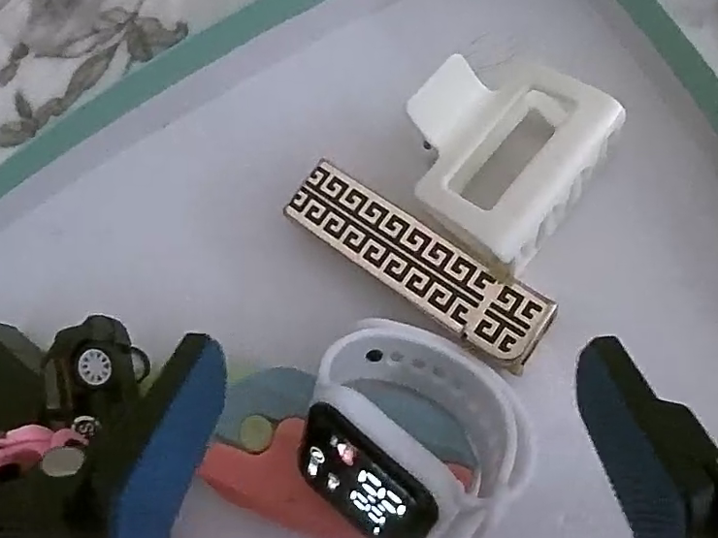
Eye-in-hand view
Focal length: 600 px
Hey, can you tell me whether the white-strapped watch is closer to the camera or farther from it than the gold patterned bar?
closer
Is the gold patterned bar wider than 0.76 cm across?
yes
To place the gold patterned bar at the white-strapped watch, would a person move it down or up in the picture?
down
